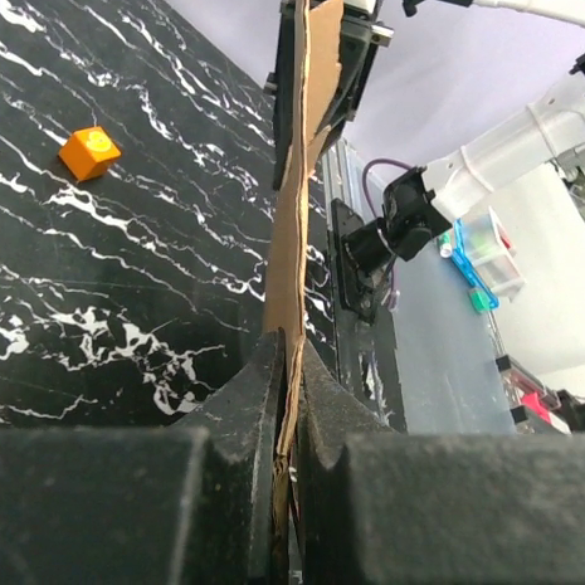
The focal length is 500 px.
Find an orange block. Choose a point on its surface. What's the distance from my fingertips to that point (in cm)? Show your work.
Where the fingertips would meet: at (288, 349), depth ≈ 14.9 cm
Orange block: at (89, 151), depth ≈ 37.6 cm
Ahead = object depth - fingertip depth = 37.6 - 14.9 = 22.7 cm
Right of the fingertips ≈ -15.5 cm
Down from the fingertips ≈ -12.2 cm
Distance = sqrt(ahead^2 + right^2 + down^2) = sqrt(22.7^2 + (-15.5)^2 + (-12.2)^2) = 30.1 cm
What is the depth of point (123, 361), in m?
0.347
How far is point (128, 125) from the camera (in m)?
0.468
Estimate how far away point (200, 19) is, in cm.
67.2
